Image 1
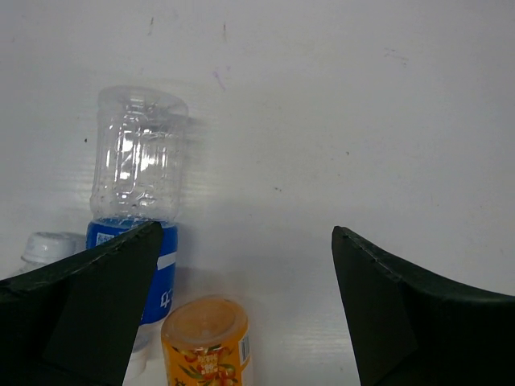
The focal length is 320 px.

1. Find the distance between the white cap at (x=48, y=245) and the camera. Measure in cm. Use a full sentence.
By my estimate, the white cap at (x=48, y=245) is 21.3 centimetres from the camera.
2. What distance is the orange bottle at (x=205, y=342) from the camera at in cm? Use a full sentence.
The depth of the orange bottle at (x=205, y=342) is 20.9 centimetres.
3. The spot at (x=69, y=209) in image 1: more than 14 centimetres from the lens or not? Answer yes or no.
Yes
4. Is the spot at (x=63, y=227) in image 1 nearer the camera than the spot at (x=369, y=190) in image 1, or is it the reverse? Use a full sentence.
Comparing the spot at (x=63, y=227) in image 1 and the spot at (x=369, y=190) in image 1, the smaller distance from the camera belongs to the spot at (x=63, y=227) in image 1.
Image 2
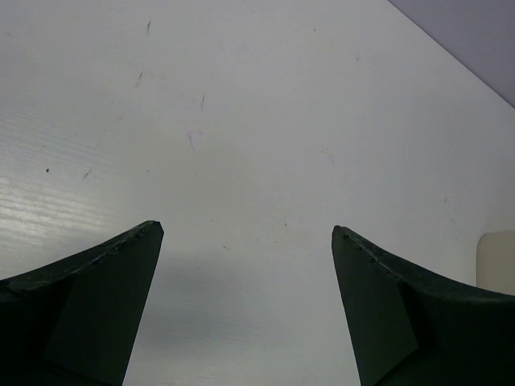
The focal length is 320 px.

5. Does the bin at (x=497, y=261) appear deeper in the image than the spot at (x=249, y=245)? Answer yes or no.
Yes
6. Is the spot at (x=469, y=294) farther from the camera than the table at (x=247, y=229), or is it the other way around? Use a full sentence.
From the camera's viewpoint, the farther of the spot at (x=469, y=294) and the table at (x=247, y=229) is the table at (x=247, y=229).
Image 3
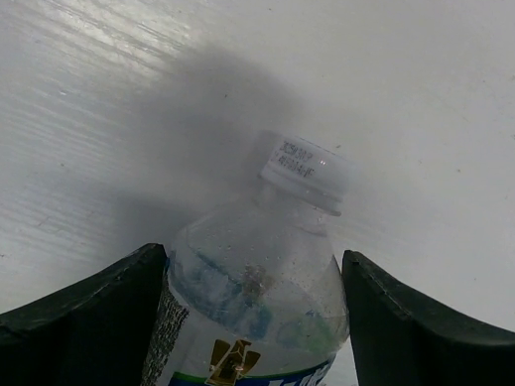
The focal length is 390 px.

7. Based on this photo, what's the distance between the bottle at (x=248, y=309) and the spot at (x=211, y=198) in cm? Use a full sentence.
Between the bottle at (x=248, y=309) and the spot at (x=211, y=198), the distance is 6.0 centimetres.
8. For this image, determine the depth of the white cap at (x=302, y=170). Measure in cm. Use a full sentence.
In this image, the depth of the white cap at (x=302, y=170) is roughly 16.8 centimetres.
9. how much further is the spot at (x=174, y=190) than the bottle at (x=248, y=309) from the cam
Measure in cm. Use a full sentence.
Relative to the camera, the spot at (x=174, y=190) is deeper than the bottle at (x=248, y=309) by 4.4 centimetres.
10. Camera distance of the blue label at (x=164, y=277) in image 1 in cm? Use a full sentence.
Seen from the camera, the blue label at (x=164, y=277) in image 1 lies at a depth of 22.3 centimetres.
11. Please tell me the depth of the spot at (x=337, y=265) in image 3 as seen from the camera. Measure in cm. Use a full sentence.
The camera's distance to the spot at (x=337, y=265) in image 3 comes out to 18.3 centimetres.
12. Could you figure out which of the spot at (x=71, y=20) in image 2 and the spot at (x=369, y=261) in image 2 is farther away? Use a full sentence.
Looking at the spot at (x=71, y=20) in image 2 and the spot at (x=369, y=261) in image 2, the one further back is the spot at (x=71, y=20) in image 2.
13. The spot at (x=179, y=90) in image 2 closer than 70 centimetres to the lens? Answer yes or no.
Yes
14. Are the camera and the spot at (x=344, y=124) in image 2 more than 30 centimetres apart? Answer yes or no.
Yes
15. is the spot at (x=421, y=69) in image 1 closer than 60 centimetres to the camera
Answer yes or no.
Yes
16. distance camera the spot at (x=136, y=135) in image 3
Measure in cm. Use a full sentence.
The camera's distance to the spot at (x=136, y=135) in image 3 comes out to 15.5 centimetres.
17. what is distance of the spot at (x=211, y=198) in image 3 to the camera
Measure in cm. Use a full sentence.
The z-distance from the camera to the spot at (x=211, y=198) in image 3 is 16.6 centimetres.
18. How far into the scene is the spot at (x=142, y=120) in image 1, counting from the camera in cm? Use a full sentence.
The camera's distance to the spot at (x=142, y=120) in image 1 comes out to 27.0 centimetres.
